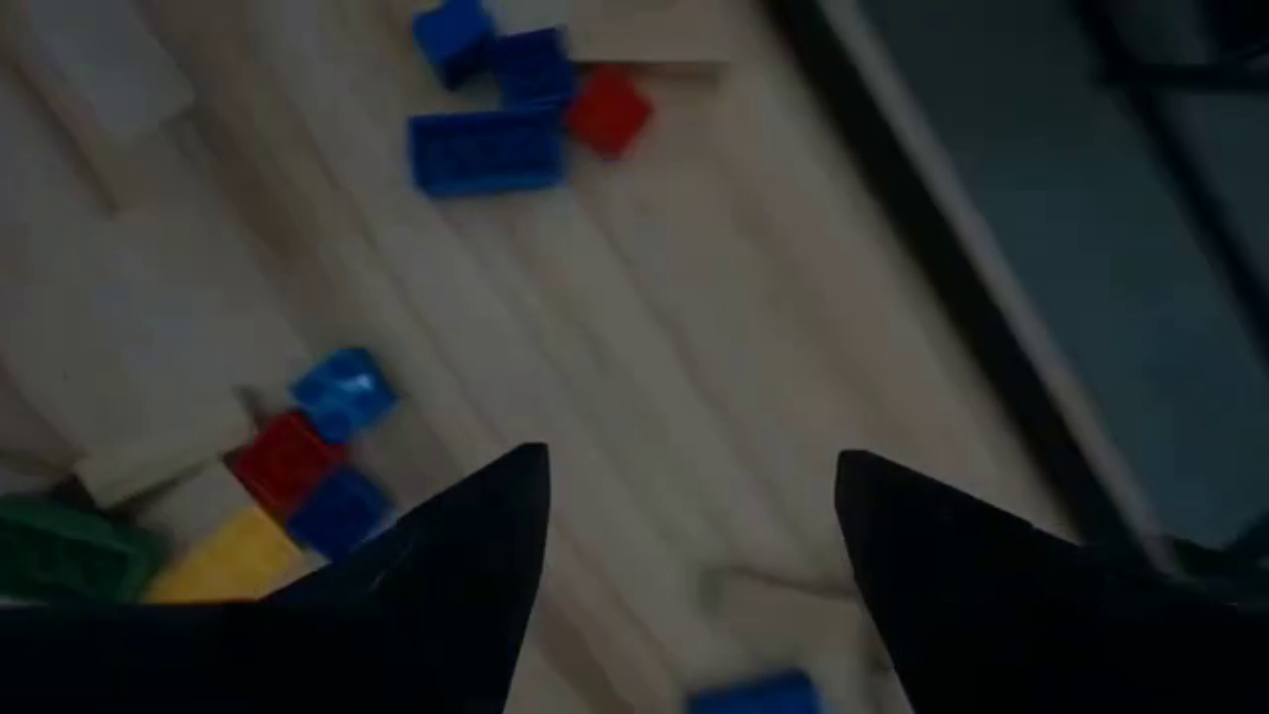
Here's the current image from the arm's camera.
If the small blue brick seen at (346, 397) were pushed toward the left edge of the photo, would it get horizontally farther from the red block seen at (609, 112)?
yes
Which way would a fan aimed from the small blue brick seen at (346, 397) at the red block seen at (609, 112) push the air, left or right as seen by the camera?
right
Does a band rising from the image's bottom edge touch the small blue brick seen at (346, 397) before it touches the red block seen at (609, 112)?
yes
